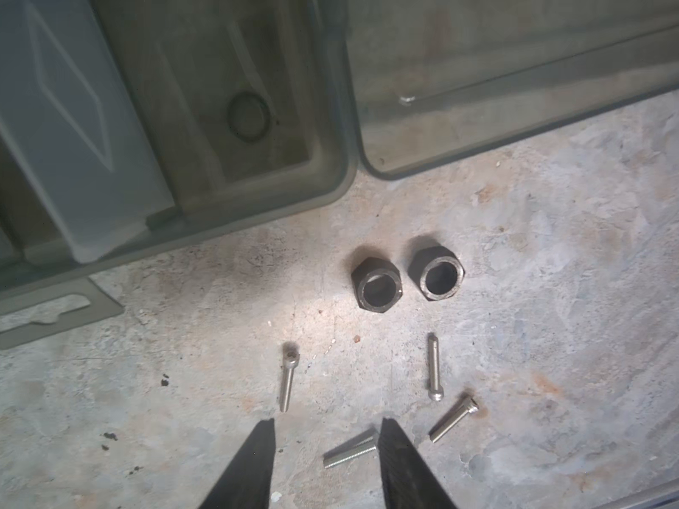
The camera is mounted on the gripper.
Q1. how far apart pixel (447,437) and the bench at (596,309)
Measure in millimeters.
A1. 108 mm

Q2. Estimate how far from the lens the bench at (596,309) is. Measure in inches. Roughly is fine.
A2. 6 in

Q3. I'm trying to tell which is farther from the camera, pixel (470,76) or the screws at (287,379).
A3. The screws at (287,379)

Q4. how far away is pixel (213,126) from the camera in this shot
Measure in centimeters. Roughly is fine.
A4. 11 cm

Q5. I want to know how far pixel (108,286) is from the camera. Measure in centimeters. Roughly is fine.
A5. 12 cm

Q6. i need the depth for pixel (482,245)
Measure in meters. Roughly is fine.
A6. 0.14 m

